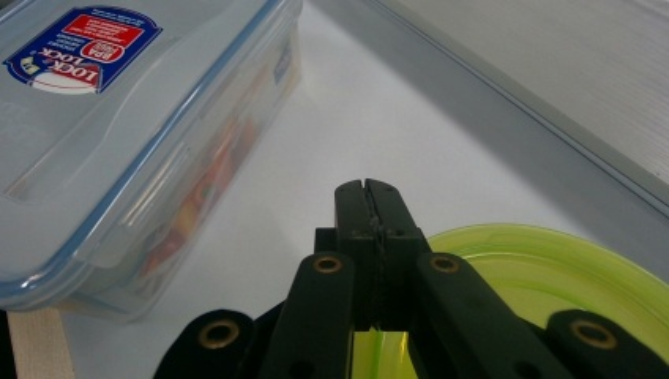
what's the real distance the food box at (119, 119) to point (310, 49)
Measure in cm. Number only. Answer None if you can't see it.
Answer:
15.6
Please give distance of point (611, 122) from point (660, 213). Measure in cm. Number only.
Answer:
5.4
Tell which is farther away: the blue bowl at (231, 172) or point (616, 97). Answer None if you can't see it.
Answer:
None
From point (646, 100), how far is point (41, 359), in cm? Number only.
Answer:
33.9
Any yellow-green dish in view? Reply YES or NO.
Answer:
YES
